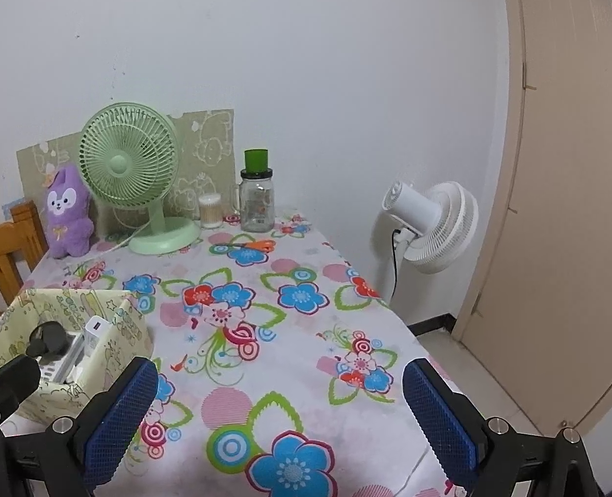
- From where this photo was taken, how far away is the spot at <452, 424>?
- The estimated depth of the spot at <452, 424> from the camera is 6.9cm.
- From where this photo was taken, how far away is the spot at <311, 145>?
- The estimated depth of the spot at <311, 145> from the camera is 78.9cm.
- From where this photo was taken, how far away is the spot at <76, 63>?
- The estimated depth of the spot at <76, 63> from the camera is 45.8cm.
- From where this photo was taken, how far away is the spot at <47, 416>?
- The estimated depth of the spot at <47, 416> from the camera is 18.8cm.
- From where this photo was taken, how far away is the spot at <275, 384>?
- The estimated depth of the spot at <275, 384> from the camera is 31.9cm.
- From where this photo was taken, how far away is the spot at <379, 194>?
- The estimated depth of the spot at <379, 194> from the camera is 93.4cm.
